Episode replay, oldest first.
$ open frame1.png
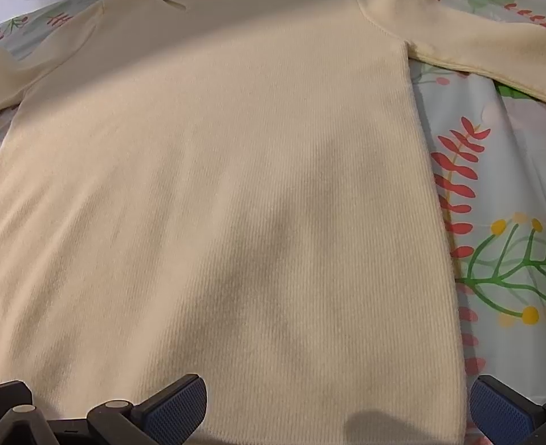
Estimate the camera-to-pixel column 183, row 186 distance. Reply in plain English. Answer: I'd say 0.288 meters.
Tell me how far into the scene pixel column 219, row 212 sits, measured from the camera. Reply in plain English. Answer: The depth is 0.268 meters.
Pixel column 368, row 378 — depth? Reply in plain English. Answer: The camera is 0.199 meters from pixel column 368, row 378.
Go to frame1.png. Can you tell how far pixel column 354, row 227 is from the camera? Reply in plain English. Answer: 0.252 meters, roughly.
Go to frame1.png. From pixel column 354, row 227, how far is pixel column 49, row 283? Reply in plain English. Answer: About 0.203 meters.
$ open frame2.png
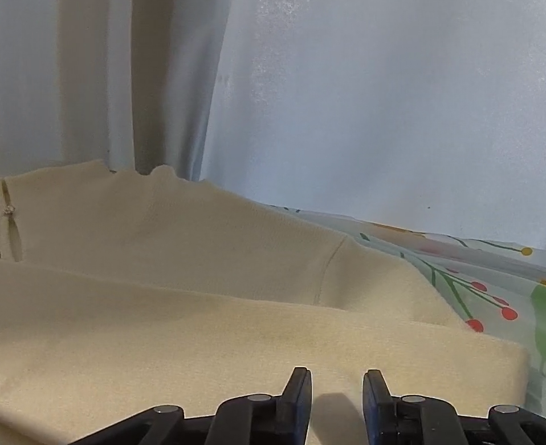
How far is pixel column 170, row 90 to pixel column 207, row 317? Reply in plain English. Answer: Roughly 0.229 meters.
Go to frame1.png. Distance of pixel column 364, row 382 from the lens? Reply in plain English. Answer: About 0.199 meters.
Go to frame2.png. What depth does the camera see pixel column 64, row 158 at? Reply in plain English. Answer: It's 0.398 meters away.
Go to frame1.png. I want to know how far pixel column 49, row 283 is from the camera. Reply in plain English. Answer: Approximately 0.258 meters.
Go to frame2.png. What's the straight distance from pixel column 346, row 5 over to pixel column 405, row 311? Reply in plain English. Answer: I'd say 0.230 meters.
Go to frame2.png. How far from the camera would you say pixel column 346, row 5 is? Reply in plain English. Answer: That's 0.291 meters.
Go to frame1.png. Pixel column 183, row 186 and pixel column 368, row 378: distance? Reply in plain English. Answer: Somewhere around 0.174 meters.
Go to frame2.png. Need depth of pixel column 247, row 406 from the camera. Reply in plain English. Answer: That's 0.089 meters.
